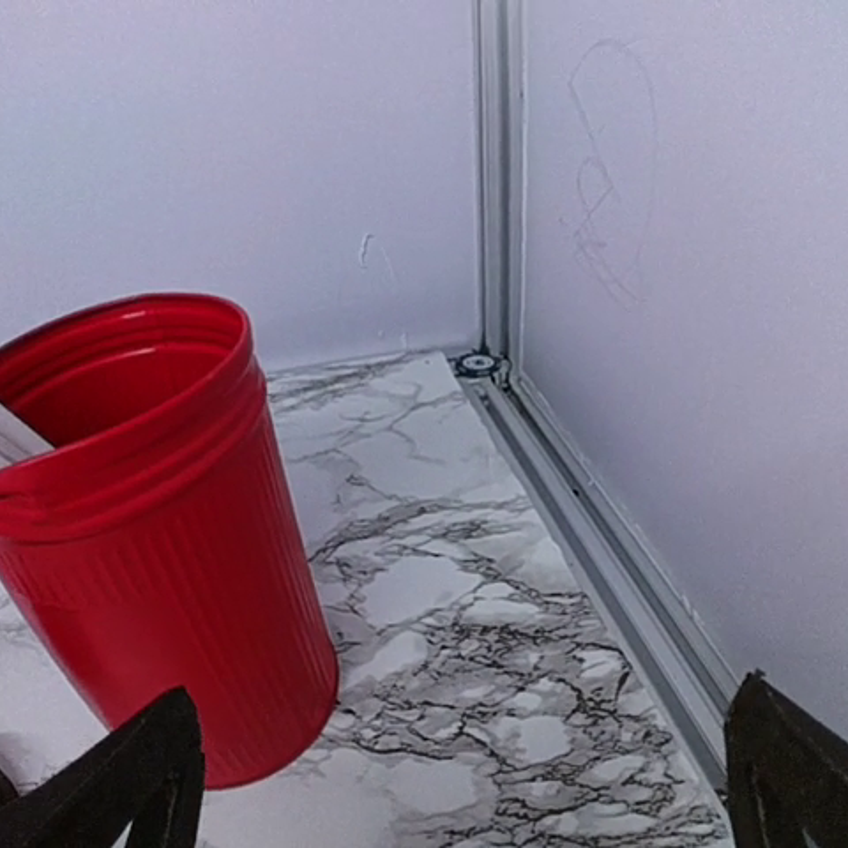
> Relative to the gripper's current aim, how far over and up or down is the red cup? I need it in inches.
3.0 inches to the left, 0.1 inches up
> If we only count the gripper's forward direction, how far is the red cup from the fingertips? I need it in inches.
approximately 1.7 inches
